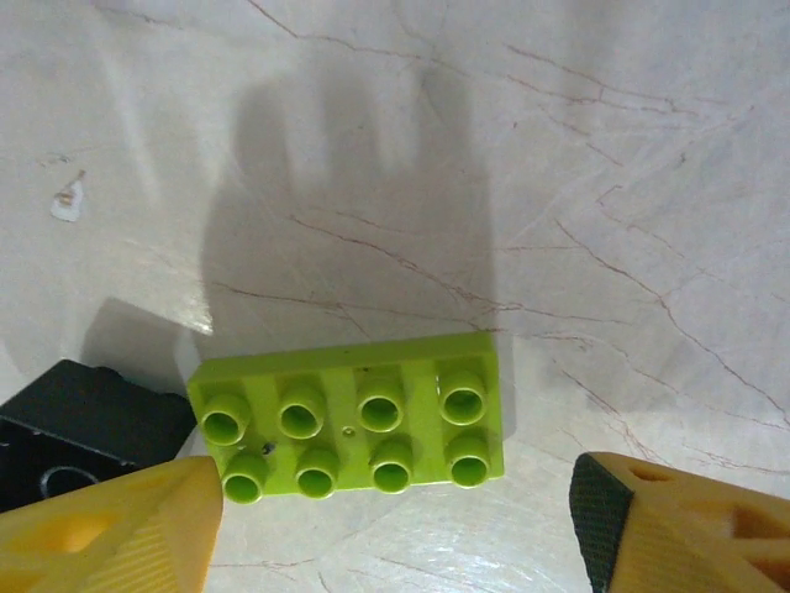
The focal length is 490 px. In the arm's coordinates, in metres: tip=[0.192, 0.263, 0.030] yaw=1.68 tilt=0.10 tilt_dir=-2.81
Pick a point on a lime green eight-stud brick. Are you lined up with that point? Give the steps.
Lime green eight-stud brick: at (352, 414)
Where the gripper would land: (397, 457)
Offset right in the image ≈ -0.009 m
Offset up in the image ≈ 0.009 m
Image right, in the arm's axes = (cos(yaw), sin(yaw)) = (cos(1.68), sin(1.68)) = (-0.109, 0.994)
Image up, in the arm's axes = (-sin(yaw), cos(yaw)) = (-0.994, -0.109)
Move = offset right × image right + offset up × image up = -0.009 × (-0.109, 0.994) + 0.009 × (-0.994, -0.109) = (-0.008, -0.010) m
New position = tip + move = (0.192, 0.263) + (-0.008, -0.010) = (0.184, 0.253) m
Length of the move = √((-0.008)² + (-0.010)²) = 0.013 m
Lined up (within 0.02 m)? 0.013 < 0.02, so yes
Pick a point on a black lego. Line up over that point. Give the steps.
Black lego: at (74, 426)
Where the gripper would land: (397, 457)
Offset right in the image ≈ -0.062 m
Offset up in the image ≈ 0.011 m
Image right, in the arm's axes = (cos(yaw), sin(yaw)) = (cos(1.68), sin(1.68)) = (-0.109, 0.994)
Image up, in the arm's axes = (-sin(yaw), cos(yaw)) = (-0.994, -0.109)
Move = offset right × image right + offset up × image up = -0.062 × (-0.109, 0.994) + 0.011 × (-0.994, -0.109) = (-0.004, -0.063) m
New position = tip + move = (0.192, 0.263) + (-0.004, -0.063) = (0.188, 0.200) m
Length of the move = √((-0.004)² + (-0.063)²) = 0.063 m
Already lined up (within 0.02 m)? 0.063 ≥ 0.02, so no
